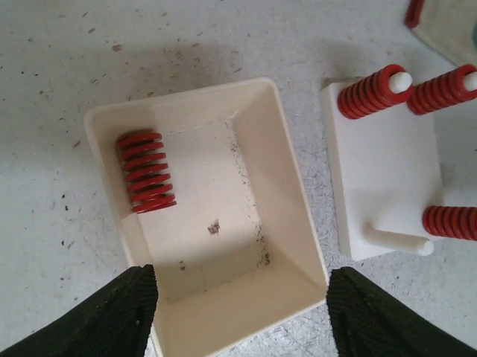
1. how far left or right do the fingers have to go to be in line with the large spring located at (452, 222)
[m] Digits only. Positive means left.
-0.183
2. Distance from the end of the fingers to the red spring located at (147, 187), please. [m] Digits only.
0.122
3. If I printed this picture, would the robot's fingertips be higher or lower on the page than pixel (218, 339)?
Higher
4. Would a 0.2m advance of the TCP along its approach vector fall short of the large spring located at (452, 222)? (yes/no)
No
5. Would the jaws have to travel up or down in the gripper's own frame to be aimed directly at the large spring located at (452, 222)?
down
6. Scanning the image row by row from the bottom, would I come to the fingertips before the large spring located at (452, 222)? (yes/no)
Yes
